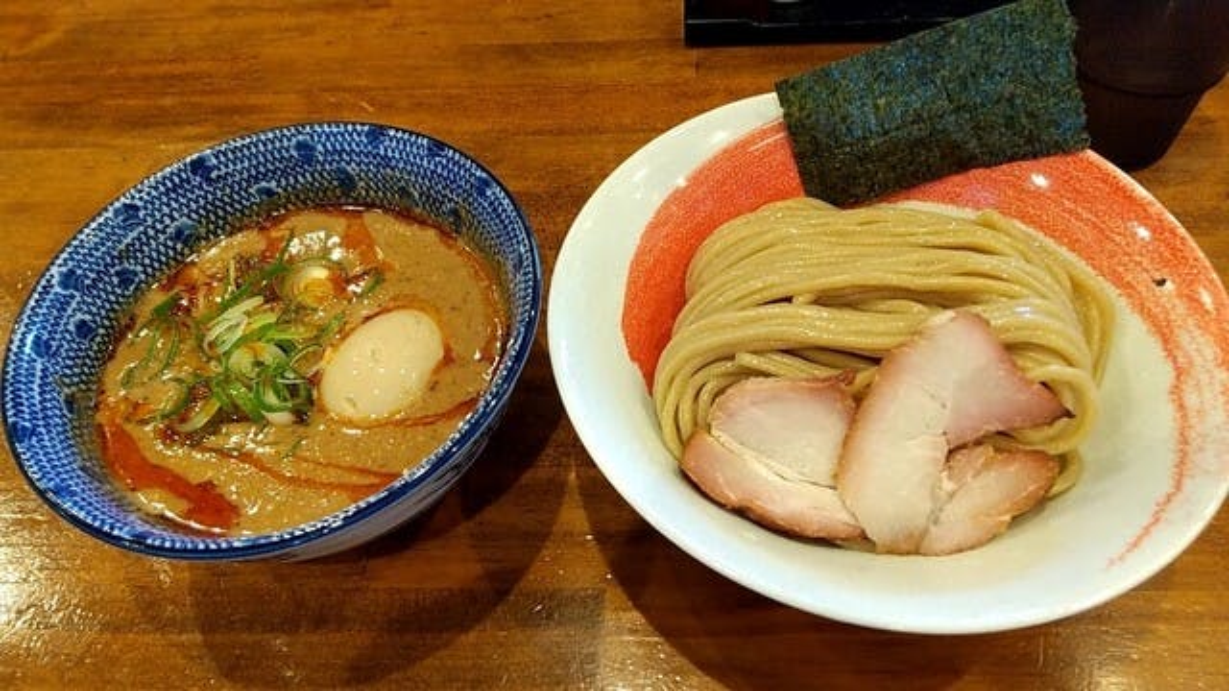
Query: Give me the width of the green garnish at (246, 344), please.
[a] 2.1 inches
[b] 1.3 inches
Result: a
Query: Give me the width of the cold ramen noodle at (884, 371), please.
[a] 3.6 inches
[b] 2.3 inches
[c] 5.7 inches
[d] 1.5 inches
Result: c
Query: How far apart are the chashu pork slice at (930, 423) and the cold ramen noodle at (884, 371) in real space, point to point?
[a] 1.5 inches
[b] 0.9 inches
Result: b
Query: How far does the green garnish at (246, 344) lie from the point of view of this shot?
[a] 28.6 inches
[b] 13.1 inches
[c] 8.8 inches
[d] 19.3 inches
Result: d
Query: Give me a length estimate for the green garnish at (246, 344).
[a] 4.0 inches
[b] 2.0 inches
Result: a
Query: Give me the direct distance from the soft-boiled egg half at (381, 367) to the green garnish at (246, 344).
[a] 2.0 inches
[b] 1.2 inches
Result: a
